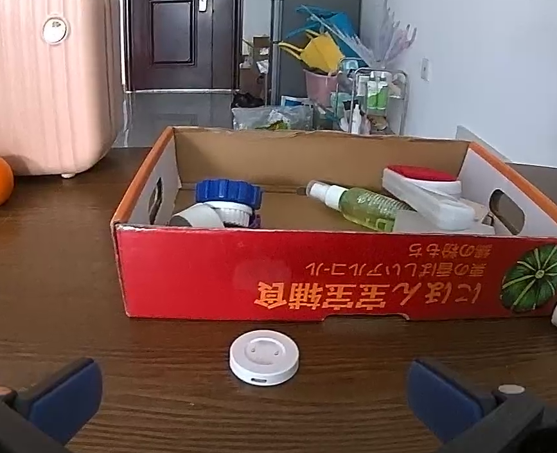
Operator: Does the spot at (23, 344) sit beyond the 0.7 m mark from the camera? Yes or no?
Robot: no
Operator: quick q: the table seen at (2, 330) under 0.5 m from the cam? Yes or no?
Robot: yes
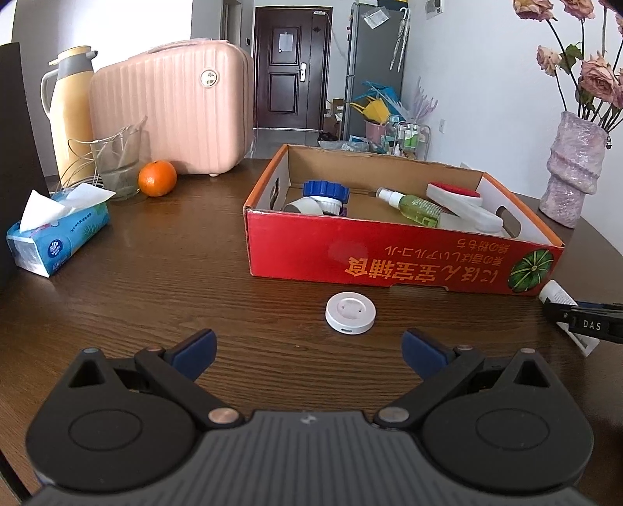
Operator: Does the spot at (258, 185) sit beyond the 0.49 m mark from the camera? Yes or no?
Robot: no
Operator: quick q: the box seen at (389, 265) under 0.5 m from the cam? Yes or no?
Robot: yes
